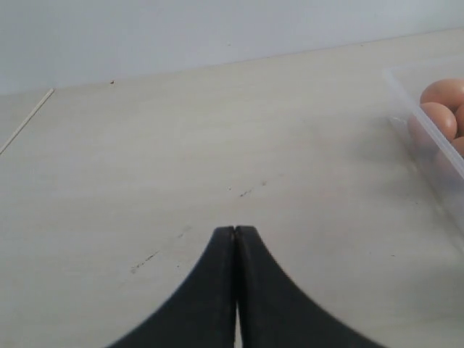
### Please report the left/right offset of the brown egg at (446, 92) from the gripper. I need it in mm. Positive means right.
216

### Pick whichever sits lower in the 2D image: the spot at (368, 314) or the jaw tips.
the spot at (368, 314)

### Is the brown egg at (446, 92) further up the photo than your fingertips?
yes

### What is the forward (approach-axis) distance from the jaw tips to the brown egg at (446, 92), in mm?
262

